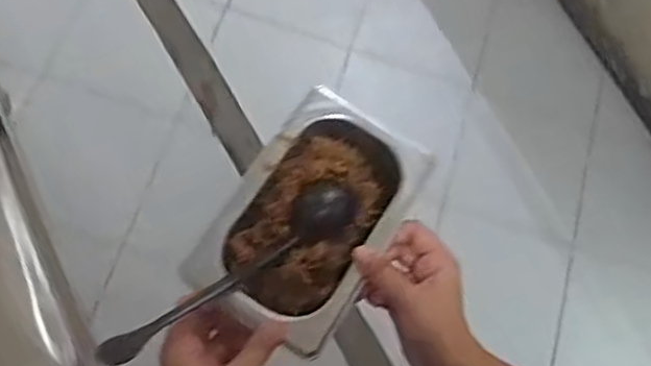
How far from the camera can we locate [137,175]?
140.3 cm

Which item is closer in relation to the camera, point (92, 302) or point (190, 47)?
point (92, 302)

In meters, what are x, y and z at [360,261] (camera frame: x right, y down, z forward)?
(0.024, 0.054, 0.482)

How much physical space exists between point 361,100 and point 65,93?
63.8 centimetres

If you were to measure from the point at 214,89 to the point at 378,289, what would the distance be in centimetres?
115.9

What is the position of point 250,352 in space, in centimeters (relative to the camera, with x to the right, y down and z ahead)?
(-4.7, 10.9, 45.0)

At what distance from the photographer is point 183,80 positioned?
1.525 metres

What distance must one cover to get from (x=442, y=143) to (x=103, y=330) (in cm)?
81.2

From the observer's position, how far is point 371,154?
1.759ft

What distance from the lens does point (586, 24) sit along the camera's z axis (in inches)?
65.56

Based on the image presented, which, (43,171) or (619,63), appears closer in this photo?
(43,171)

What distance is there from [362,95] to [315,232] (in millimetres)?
1117

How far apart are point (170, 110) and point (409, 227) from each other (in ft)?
3.531

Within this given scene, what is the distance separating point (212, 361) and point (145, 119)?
1097mm

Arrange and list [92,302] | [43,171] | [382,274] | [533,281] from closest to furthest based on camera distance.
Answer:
[382,274] → [92,302] → [43,171] → [533,281]

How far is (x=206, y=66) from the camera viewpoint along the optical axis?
157.6cm

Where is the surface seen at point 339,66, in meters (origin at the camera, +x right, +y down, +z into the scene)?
(0.033, -0.268, 1.609)

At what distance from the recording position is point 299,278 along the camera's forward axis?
0.501 meters

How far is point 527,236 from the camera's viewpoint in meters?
1.544

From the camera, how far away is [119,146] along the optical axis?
4.767 ft

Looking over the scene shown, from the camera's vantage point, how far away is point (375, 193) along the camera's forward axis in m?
0.532

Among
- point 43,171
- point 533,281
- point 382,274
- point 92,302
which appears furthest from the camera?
point 533,281
